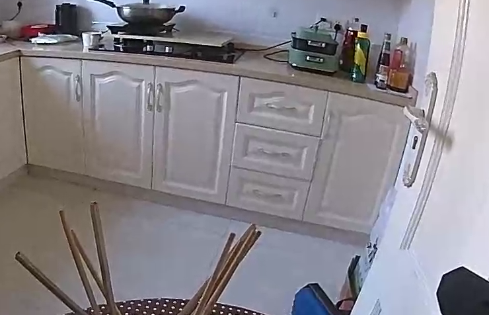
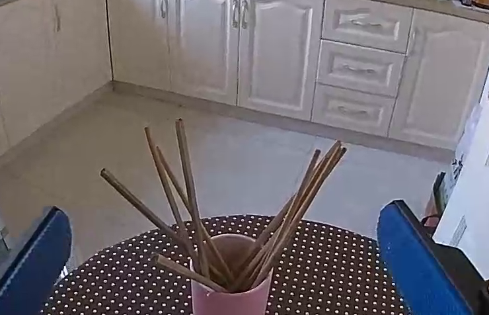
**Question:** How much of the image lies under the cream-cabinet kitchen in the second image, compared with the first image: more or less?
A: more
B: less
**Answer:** A: more

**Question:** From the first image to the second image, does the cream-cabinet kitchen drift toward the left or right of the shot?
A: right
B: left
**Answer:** A: right

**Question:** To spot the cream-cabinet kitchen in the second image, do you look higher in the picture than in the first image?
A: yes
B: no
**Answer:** A: yes

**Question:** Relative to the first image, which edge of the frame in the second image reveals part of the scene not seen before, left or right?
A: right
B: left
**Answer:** B: left

